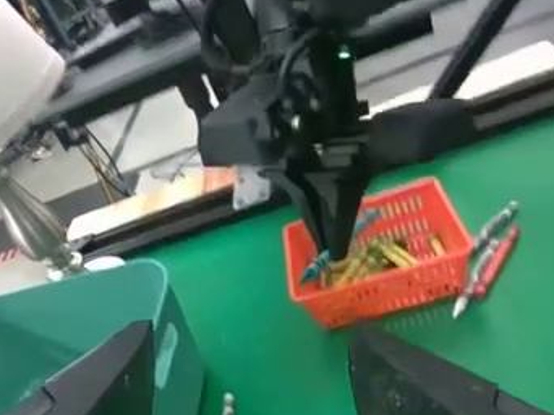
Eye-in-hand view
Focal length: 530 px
Seen from the wrist camera, the orange tray at pixel x=381, y=255 is offset from the fingertips by 0.159 m to the right.
The gripper's remaining advance to be level with the orange tray at pixel x=381, y=255 is 0.381 m.
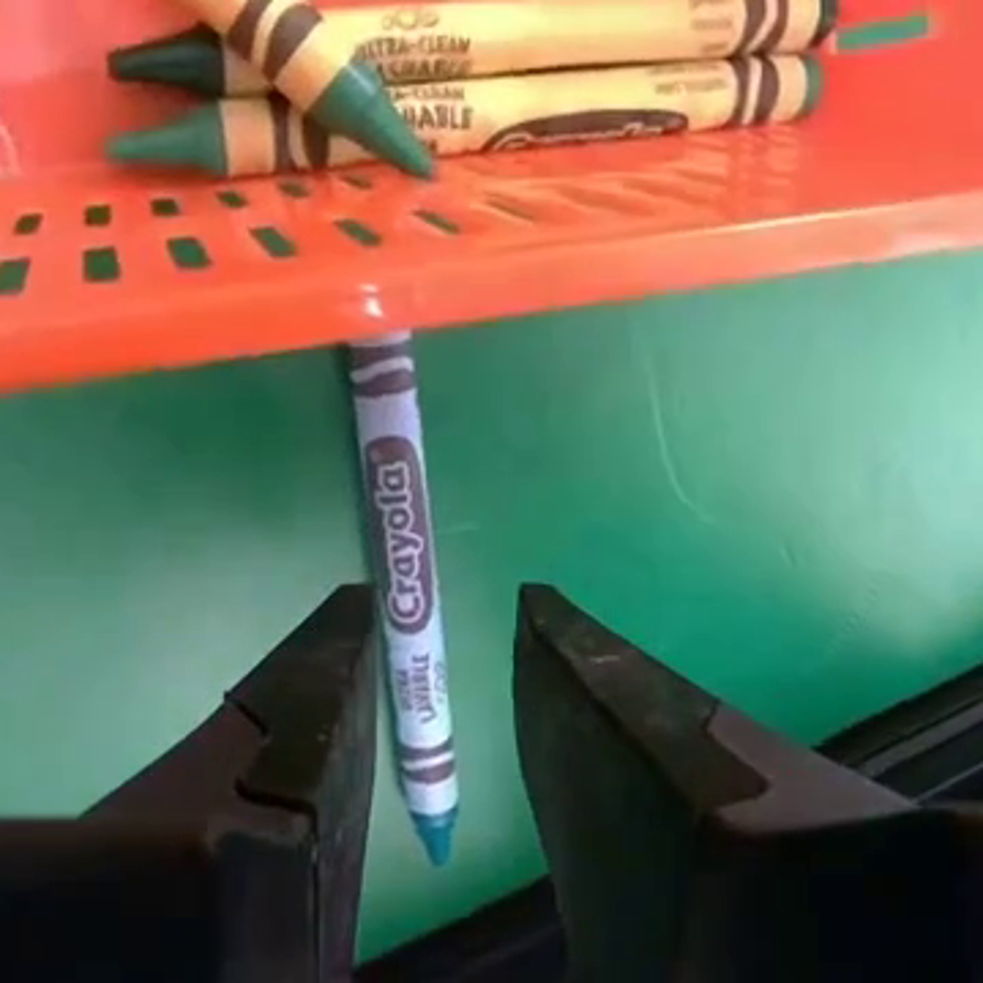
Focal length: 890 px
Seen from the wrist camera, the blue-grey crayon at pixel x=402, y=591 is offset from the fingertips by 0.007 m to the left.
The gripper's remaining advance to be level with the blue-grey crayon at pixel x=402, y=591 is 0.020 m.
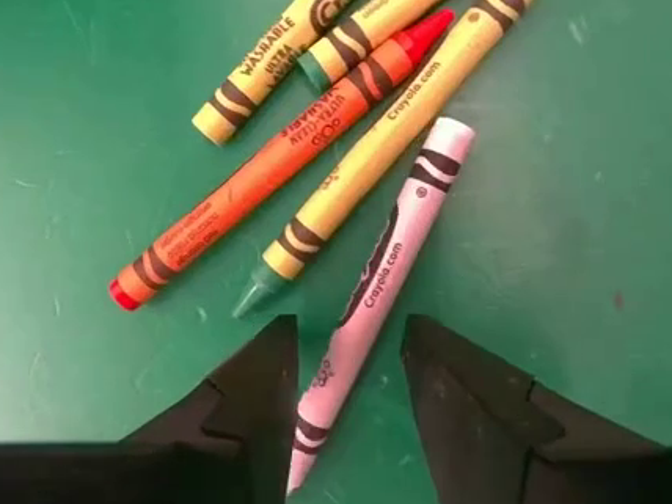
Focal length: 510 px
Seen from the wrist camera, the pale pink crayon is offset from the fingertips by 0.002 m to the right.
